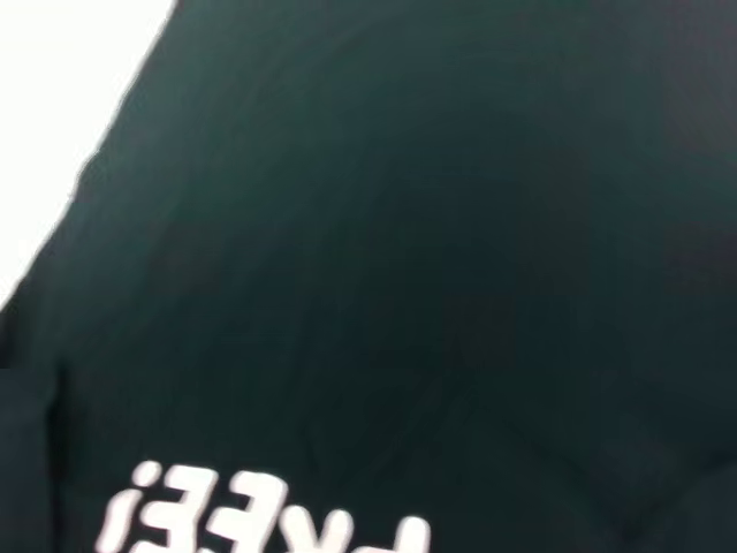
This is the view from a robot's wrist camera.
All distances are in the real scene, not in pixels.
Q1. How much is the distance from pixel (x=218, y=159) to pixel (x=643, y=245)? No need to be exact.
A1. about 29 centimetres

Q2. How much is the distance from pixel (x=245, y=402) to pixel (x=456, y=411)? No need to be exact.
A2. about 12 centimetres

Q3. How much is the distance from pixel (x=706, y=521) to pixel (x=624, y=263)? No need to be exact.
A3. about 12 centimetres

Q4. Is pixel (x=624, y=263) or pixel (x=693, y=486) the nearer one?
A4. pixel (x=693, y=486)

